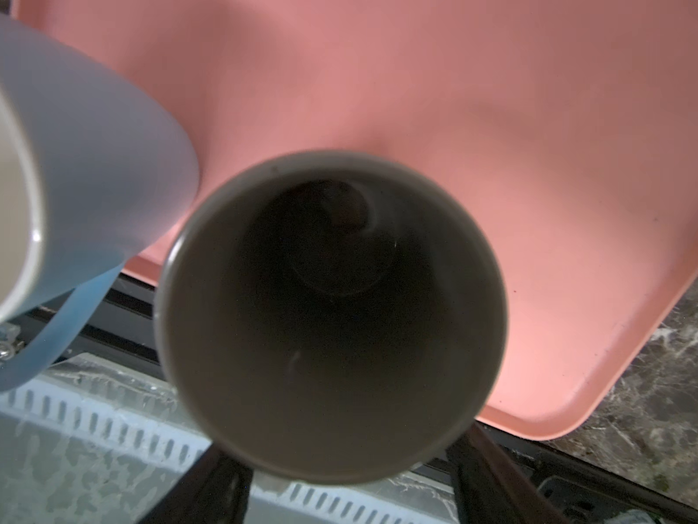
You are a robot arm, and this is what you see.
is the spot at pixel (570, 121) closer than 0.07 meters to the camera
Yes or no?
no

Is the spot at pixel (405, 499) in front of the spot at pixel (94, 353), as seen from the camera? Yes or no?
no

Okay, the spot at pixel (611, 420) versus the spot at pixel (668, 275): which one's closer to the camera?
spot at pixel (668, 275)

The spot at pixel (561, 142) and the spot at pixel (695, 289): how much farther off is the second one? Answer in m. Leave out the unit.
0.028

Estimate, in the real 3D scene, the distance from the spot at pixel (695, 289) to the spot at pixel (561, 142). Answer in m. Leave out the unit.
0.139

